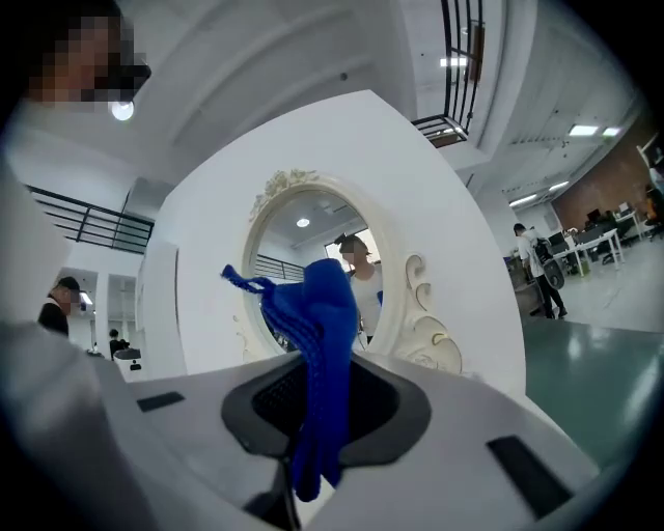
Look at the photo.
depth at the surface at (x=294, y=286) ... 103 mm
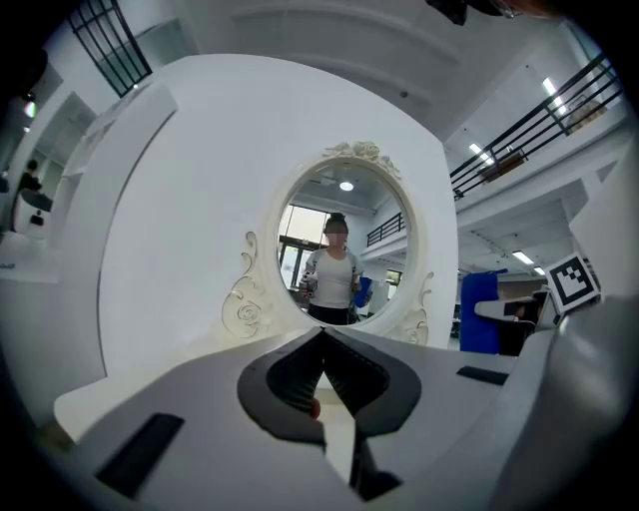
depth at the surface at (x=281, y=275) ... 412 mm
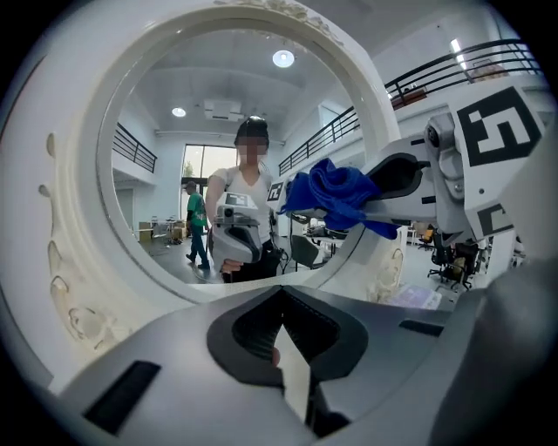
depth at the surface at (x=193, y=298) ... 122 mm
